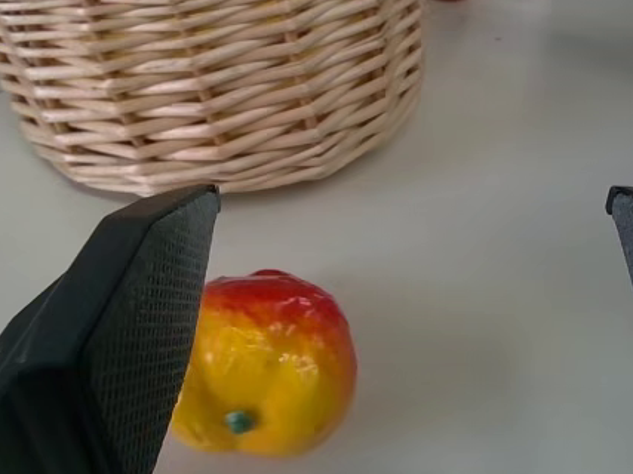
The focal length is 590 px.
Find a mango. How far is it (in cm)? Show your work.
Pixel: (264, 363)
Opposite edges: (251, 453), (295, 278)
Apparent span = √((295 − 251)² + (453 − 278)²) = 180 px
Actual span ≈ 4.6 cm
Depth = focal length × actual span ÷ apparent span = 590 × 4.6 ÷ 180 = 15.1 cm
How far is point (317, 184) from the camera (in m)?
0.257
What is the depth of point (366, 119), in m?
0.246
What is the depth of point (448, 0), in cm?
41.0
